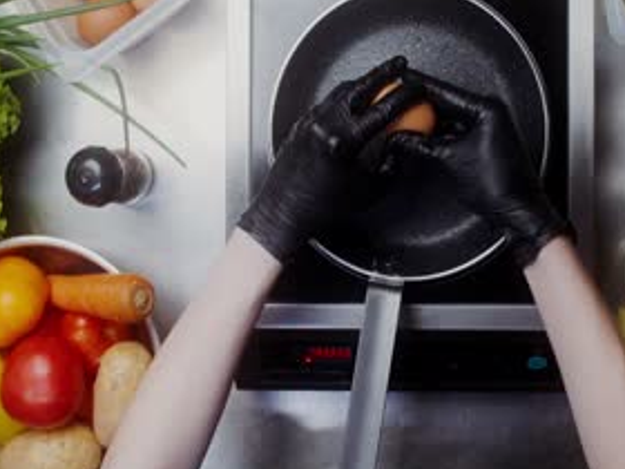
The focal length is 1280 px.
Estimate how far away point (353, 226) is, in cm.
110.9
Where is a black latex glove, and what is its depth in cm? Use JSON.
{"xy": [324, 161], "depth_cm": 101.7}
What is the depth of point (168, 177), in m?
1.184
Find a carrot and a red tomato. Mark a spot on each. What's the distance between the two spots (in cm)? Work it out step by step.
Carrot: pixel (103, 295), depth ≈ 107.2 cm
Red tomato: pixel (43, 383), depth ≈ 104.9 cm
Offset in the image plane ≈ 8.2 cm
Depth offset = 107.2 - 104.9 = 2.3 cm
Distance = sqrt(offset in the image plane^2 + depth offset^2) = sqrt(8.2^2 + 2.3^2) = 8.5 cm
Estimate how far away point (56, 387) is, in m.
1.052
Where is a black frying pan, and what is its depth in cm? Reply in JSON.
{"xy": [436, 52], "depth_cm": 113.0}
